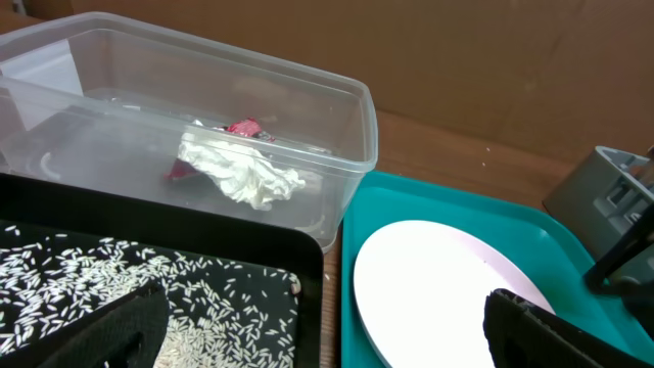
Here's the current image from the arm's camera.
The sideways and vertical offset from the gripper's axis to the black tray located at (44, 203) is 213 mm left and 50 mm down.
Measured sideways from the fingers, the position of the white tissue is 59 mm left.
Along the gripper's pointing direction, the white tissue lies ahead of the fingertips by 174 mm.
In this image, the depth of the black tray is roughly 247 mm.
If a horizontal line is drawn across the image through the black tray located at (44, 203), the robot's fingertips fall below it.
